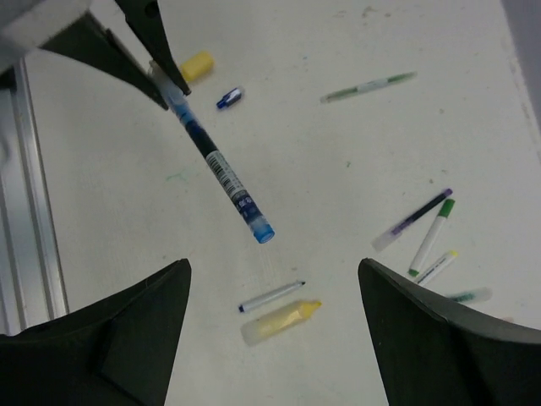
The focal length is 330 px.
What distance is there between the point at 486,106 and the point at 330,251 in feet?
1.098

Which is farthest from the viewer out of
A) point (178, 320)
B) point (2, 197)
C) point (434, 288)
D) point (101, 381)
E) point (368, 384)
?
point (434, 288)

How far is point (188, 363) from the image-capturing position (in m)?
0.393

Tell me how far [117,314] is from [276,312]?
0.348 metres

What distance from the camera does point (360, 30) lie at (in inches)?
18.82

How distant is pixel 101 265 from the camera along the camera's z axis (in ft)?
1.273

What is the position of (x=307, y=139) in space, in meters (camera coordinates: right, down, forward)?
(0.040, -0.093, 0.447)

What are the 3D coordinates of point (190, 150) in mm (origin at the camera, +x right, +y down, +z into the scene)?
(-109, -72, 420)

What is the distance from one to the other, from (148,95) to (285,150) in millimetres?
255

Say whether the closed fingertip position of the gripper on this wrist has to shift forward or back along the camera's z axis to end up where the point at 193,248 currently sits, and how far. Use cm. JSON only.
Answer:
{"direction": "forward", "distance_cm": 25.9}

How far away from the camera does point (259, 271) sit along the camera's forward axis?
1.373 feet

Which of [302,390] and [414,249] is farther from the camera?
[414,249]

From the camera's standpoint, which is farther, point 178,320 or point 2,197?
point 2,197

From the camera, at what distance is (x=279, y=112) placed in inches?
17.51

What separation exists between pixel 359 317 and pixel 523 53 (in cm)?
50.3

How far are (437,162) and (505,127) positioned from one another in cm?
13.6

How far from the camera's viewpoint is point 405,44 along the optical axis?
48.9 cm

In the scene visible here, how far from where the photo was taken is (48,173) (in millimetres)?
389

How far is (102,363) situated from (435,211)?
47.5cm

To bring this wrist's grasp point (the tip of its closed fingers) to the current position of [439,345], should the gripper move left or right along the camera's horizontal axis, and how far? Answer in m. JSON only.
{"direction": "right", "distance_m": 0.038}

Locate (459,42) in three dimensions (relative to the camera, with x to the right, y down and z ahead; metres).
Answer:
(0.281, -0.255, 0.506)

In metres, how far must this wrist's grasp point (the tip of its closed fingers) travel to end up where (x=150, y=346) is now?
0.067

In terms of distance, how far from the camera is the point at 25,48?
11.9 cm

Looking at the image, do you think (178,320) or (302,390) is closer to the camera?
(178,320)

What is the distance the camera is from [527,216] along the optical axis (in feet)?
1.618

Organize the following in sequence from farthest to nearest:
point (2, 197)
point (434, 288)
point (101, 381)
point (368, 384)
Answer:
point (434, 288) > point (368, 384) > point (2, 197) > point (101, 381)

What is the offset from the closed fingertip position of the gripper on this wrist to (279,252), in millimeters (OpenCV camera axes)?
(4, 39, 276)
